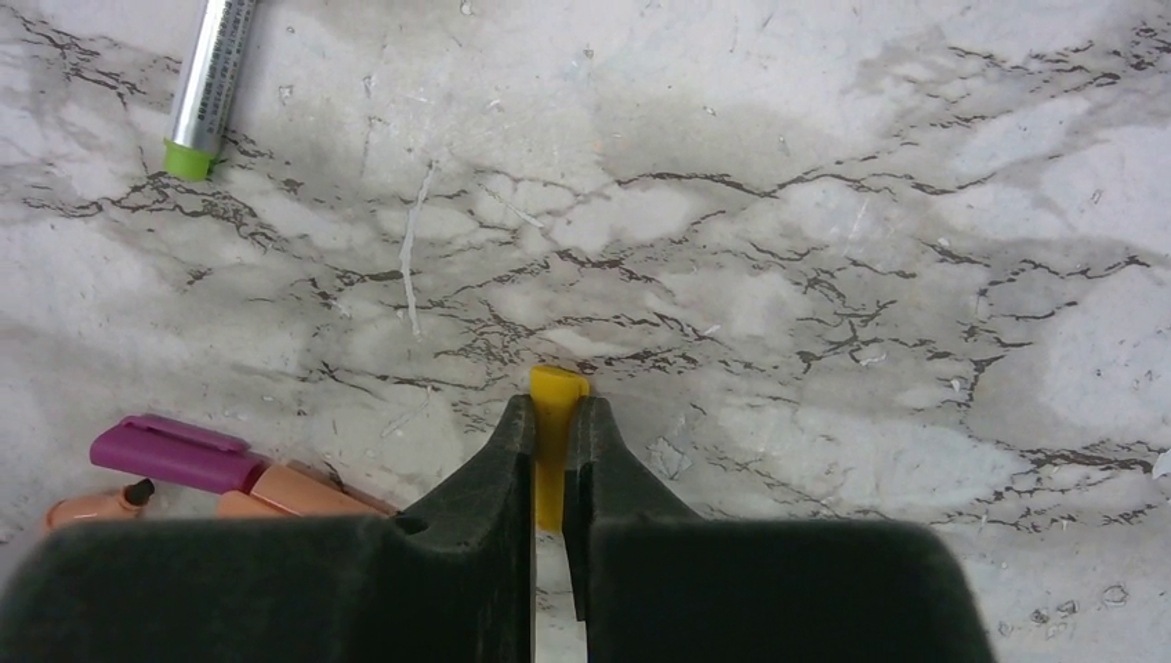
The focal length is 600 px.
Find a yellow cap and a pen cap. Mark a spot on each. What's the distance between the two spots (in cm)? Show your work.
Yellow cap: pixel (558, 386), depth ≈ 14.9 cm
Pen cap: pixel (156, 448), depth ≈ 15.4 cm
Difference across the image ≈ 10.6 cm
Depth difference = 15.4 - 14.9 = 0.5 cm
Straight-line distance = sqrt(difference across the image^2 + depth difference^2) = sqrt(10.6^2 + 0.5^2) = 10.6 cm
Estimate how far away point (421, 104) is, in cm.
14.1
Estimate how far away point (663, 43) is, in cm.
13.5
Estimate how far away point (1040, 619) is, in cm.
15.6
